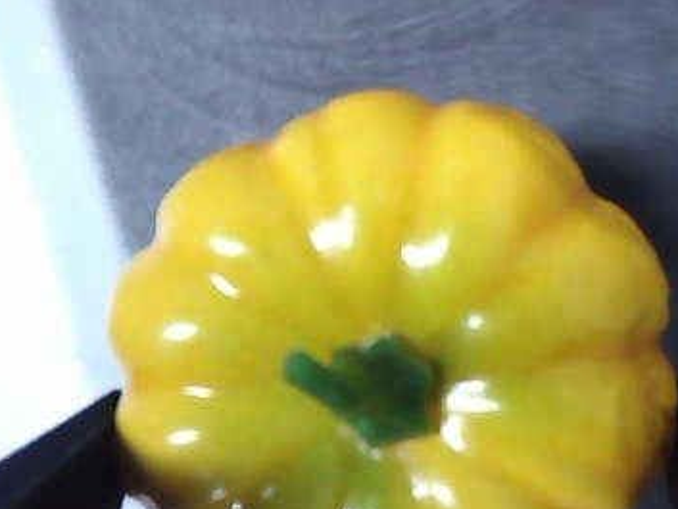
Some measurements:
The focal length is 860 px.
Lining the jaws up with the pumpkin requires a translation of 0.2 cm left and 2.3 cm up.
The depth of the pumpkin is 9.1 cm.
